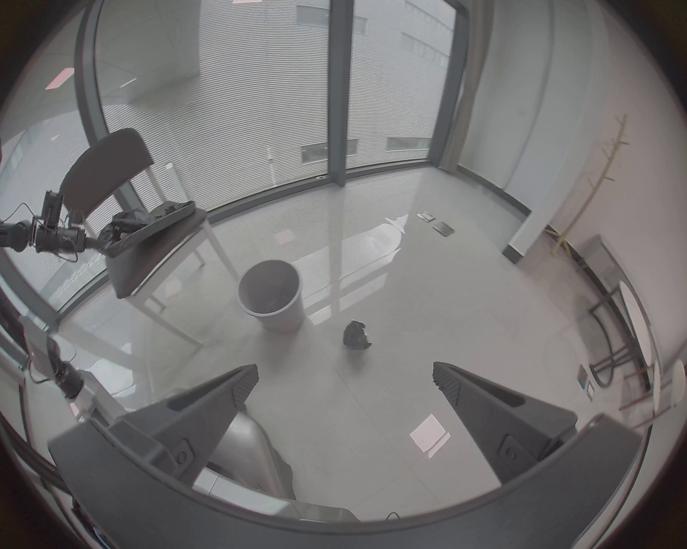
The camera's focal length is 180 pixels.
The distance from the camera to point (x=243, y=151) exceeds that to point (x=399, y=331) by 0.3 meters.
The actual distance between point (x=301, y=185) and point (x=398, y=121) is close to 1.2 meters.
distance from point (x=393, y=163) to point (x=421, y=221) is roughly 1.0 meters
The nearer to the camera, of point (x=421, y=221) and point (x=398, y=121), is point (x=421, y=221).
The camera depth at point (x=415, y=243) is 1.1 meters.
Measured from the camera, point (x=393, y=163) sits behind point (x=301, y=185) by 0.4 meters.
distance from point (x=243, y=151) to point (x=415, y=243) is roughly 1.3 meters
